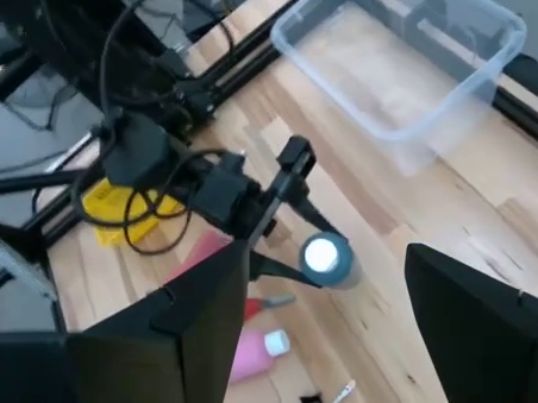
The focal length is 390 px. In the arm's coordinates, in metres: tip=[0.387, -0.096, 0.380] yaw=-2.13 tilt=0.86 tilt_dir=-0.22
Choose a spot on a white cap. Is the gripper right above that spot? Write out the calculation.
White cap: at (321, 254)
Going straight down, the gripper lands at: (426, 344)
Error right in the picture ≈ -0.072 m
Error up in the picture ≈ 0.069 m
Picture right, in the arm's axes = (cos(yaw), sin(yaw)) = (cos(-2.13), sin(-2.13)) = (-0.531, -0.848)
Picture up, in the arm's axes = (-sin(yaw), cos(yaw)) = (0.848, -0.531)
Move = error right × picture right + error up × picture up = -0.072 × (-0.531, -0.848) + 0.069 × (0.848, -0.531) = (0.097, 0.024) m
Goal = tip + move = (0.387, -0.096) + (0.097, 0.024) = (0.484, -0.072) m
Length of the move = √(0.097² + 0.024²) = 0.100 m
Lined up (within 0.02 m)? 0.100 ≥ 0.02, so no
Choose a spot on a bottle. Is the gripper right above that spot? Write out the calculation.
Bottle: at (261, 347)
Going straight down, the gripper lands at: (426, 344)
Error right in the picture ≈ -0.190 m
Error up in the picture ≈ -0.001 m
Picture right, in the arm's axes = (cos(yaw), sin(yaw)) = (cos(-2.13), sin(-2.13)) = (-0.531, -0.848)
Picture up, in the arm's axes = (-sin(yaw), cos(yaw)) = (0.848, -0.531)
Move = error right × picture right + error up × picture up = -0.190 × (-0.531, -0.848) + (-0.001) × (0.848, -0.531) = (0.100, 0.162) m
Goal = tip + move = (0.387, -0.096) + (0.100, 0.162) = (0.487, 0.066) m
Length of the move = √(0.100² + 0.162²) = 0.190 m
Lined up (within 0.02 m)? 0.190 ≥ 0.02, so no
